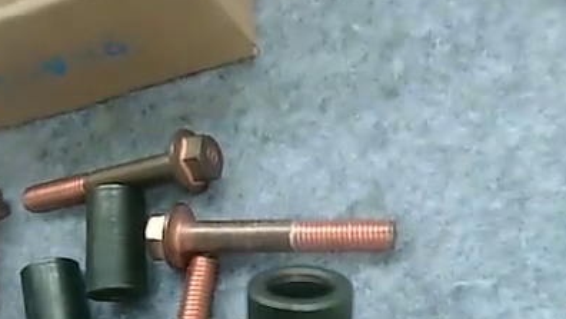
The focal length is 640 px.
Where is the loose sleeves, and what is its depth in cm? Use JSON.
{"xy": [115, 238], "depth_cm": 20.0}
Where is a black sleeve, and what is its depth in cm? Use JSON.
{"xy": [296, 308], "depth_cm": 10.2}
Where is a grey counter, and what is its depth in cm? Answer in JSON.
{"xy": [552, 92], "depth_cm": 18.5}
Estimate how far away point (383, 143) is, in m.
0.197
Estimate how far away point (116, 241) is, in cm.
20.0
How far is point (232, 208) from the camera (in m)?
0.207
